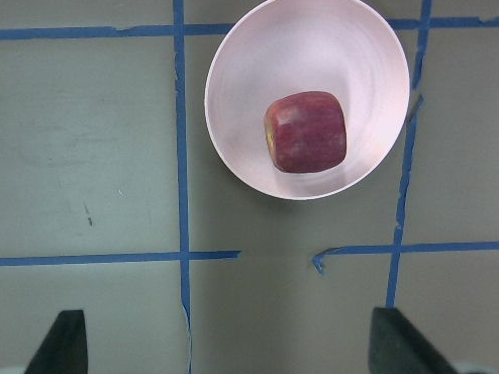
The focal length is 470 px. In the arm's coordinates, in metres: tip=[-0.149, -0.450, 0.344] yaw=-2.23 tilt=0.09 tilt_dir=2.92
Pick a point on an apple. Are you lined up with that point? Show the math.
Apple: pixel (305, 131)
Going straight down, the gripper lands at: (198, 148)
Gap right in the image ~ 0.090 m
Gap up in the image ~ 0.026 m
Image right, in the arm's axes = (cos(yaw), sin(yaw)) = (cos(-2.23), sin(-2.23)) = (-0.612, -0.790)
Image up, in the arm's axes = (-sin(yaw), cos(yaw)) = (0.790, -0.612)
Move = gap right * image right + gap up * image up = 0.090 * (-0.612, -0.790) + 0.026 * (0.790, -0.612) = (-0.035, -0.087) m
Target = tip + move = (-0.149, -0.450) + (-0.035, -0.087) = (-0.184, -0.537) m
Length of the move = sqrt((-0.035)**2 + (-0.087)**2) = 0.094 m
Lined up (within 0.02 m)? 0.094 >= 0.02, so no
